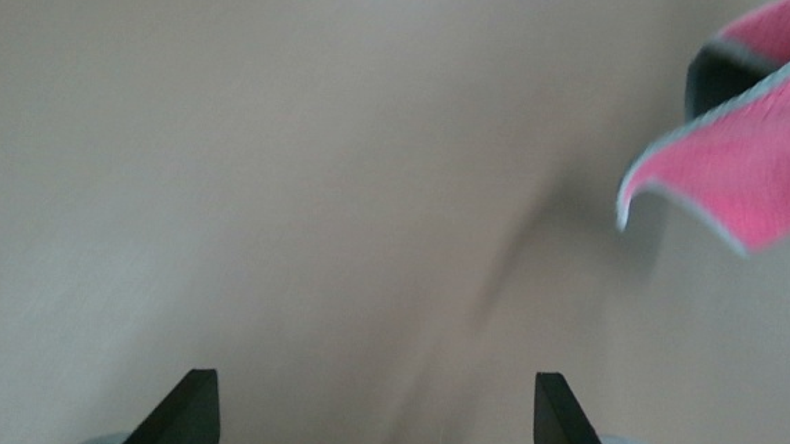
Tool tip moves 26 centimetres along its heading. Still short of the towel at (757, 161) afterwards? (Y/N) N
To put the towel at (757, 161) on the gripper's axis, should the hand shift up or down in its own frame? up
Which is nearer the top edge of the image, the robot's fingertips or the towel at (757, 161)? the towel at (757, 161)
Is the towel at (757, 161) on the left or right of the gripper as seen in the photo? right
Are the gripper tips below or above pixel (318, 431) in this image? above
